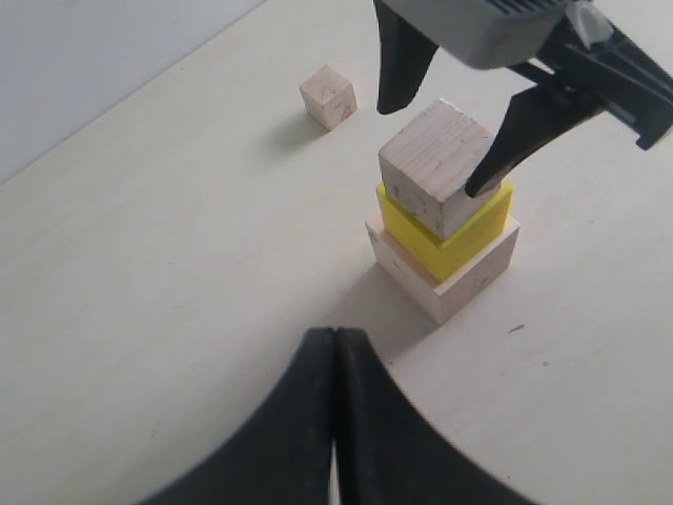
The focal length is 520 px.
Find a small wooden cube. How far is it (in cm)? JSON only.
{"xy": [328, 94], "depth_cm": 51.0}
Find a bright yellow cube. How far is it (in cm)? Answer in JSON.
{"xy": [443, 257], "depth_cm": 32.2}
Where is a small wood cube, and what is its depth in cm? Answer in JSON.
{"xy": [440, 299], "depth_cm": 36.6}
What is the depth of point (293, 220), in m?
0.503
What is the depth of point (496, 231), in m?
0.356
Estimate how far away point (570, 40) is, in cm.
20.8
